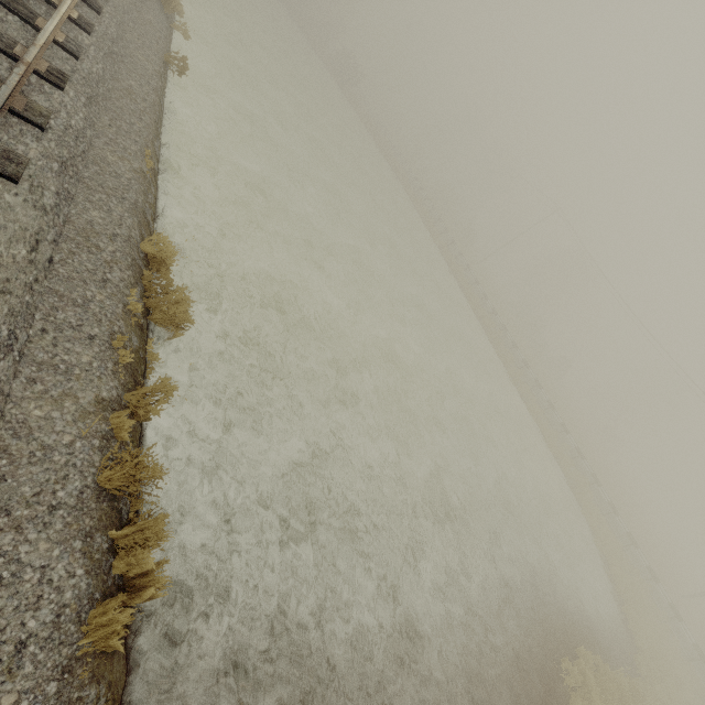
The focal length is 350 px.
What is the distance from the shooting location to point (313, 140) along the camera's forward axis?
22.6 m

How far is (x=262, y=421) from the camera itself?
22.4 feet

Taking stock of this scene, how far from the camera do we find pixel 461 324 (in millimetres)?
25844

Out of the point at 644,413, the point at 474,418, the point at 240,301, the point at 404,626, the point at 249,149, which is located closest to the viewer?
the point at 404,626

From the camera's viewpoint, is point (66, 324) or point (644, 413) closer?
point (66, 324)

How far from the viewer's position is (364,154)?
33.5m

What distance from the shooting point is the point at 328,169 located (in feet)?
71.1

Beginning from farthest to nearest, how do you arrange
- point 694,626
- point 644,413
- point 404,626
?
point 644,413
point 694,626
point 404,626

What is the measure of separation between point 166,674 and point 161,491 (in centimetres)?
195

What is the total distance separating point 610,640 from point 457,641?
1157cm

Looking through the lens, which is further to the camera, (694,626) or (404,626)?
(694,626)

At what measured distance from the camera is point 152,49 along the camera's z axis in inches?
385

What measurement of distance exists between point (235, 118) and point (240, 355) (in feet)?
40.8

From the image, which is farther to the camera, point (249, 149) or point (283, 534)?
point (249, 149)

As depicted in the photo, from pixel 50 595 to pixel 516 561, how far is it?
1246cm

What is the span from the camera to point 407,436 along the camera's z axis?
10734mm

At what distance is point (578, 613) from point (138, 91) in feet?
68.7

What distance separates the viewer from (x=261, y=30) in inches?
1113

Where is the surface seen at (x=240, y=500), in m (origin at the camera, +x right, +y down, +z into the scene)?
(-1.76, 2.33, 5.55)

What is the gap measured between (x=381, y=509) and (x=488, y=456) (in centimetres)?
877

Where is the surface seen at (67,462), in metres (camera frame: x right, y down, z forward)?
(-2.83, 1.09, 3.50)

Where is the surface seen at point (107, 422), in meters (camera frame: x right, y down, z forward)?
(-2.81, 0.80, 4.05)

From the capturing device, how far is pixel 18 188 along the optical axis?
446 centimetres
